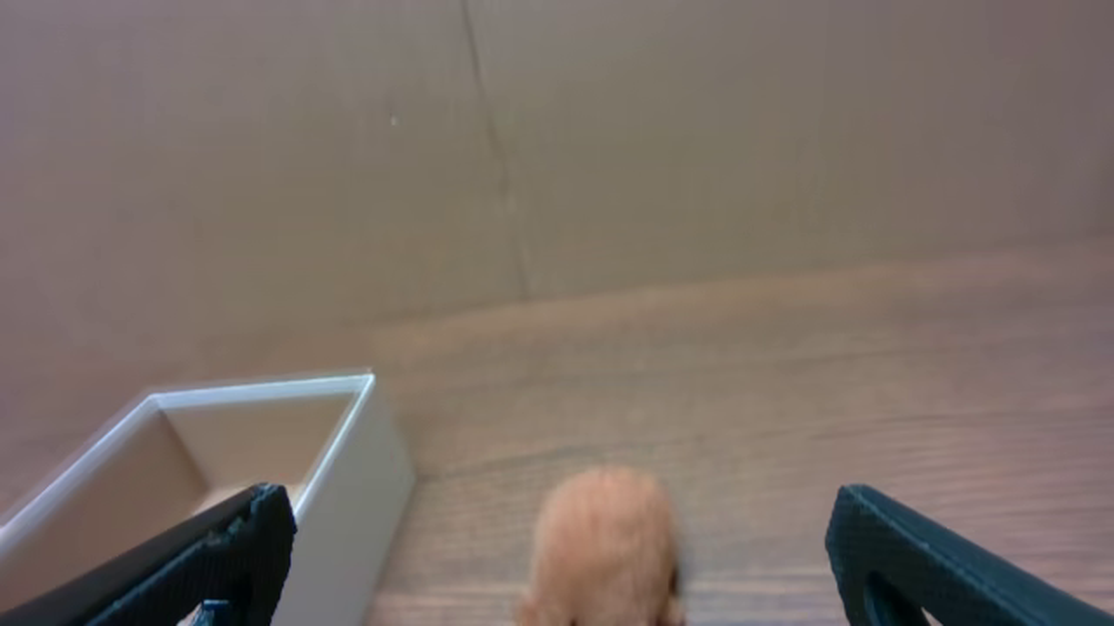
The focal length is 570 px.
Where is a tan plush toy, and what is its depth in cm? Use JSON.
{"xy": [604, 532], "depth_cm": 27.5}
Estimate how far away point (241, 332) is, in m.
0.726
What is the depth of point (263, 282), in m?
0.686
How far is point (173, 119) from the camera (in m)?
0.593
